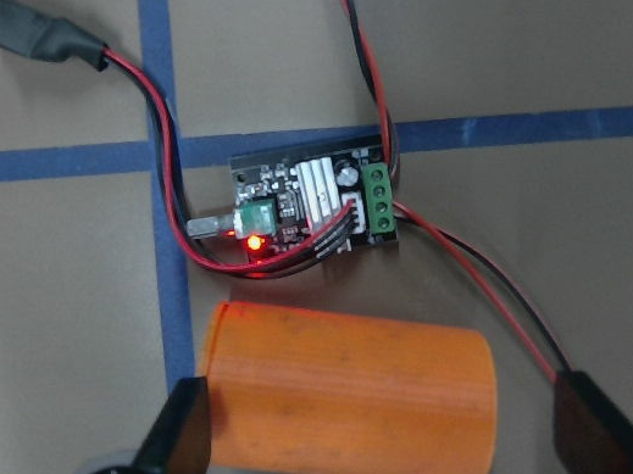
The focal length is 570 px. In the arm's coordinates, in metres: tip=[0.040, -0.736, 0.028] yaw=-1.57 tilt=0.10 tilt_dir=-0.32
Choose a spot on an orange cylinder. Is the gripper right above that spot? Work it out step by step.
Orange cylinder: at (320, 392)
Where the gripper would land: (376, 387)
Gap right in the picture ≈ -0.016 m
Gap up in the picture ≈ 0.004 m
Picture right, in the arm's axes = (cos(yaw), sin(yaw)) = (cos(-1.57), sin(-1.57)) = (0.001, -1.000)
Picture up, in the arm's axes = (-sin(yaw), cos(yaw)) = (1.000, 0.001)
Move = gap right × picture right + gap up × picture up = -0.016 × (0.001, -1.000) + 0.004 × (1.000, 0.001) = (0.004, 0.016) m
Target = tip + move = (0.040, -0.736) + (0.004, 0.016) = (0.044, -0.720) m
Distance to move = √(0.004² + 0.016²) = 0.016 m
Lined up (within 0.02 m)? 0.016 < 0.02, so yes
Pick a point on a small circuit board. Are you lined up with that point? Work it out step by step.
Small circuit board: at (293, 189)
Where the gripper would land: (376, 387)
Gap right in the picture ≈ -0.024 m
Gap up in the picture ≈ 0.057 m
Picture right, in the arm's axes = (cos(yaw), sin(yaw)) = (cos(-1.57), sin(-1.57)) = (0.001, -1.000)
Picture up, in the arm's axes = (-sin(yaw), cos(yaw)) = (1.000, 0.001)
Move = gap right × picture right + gap up × picture up = -0.024 × (0.001, -1.000) + 0.057 × (1.000, 0.001) = (0.057, 0.024) m
Target = tip + move = (0.040, -0.736) + (0.057, 0.024) = (0.097, -0.712) m
Distance to move = √(0.057² + 0.024²) = 0.062 m
Lined up (within 0.02 m)? 0.062 ≥ 0.02, so no
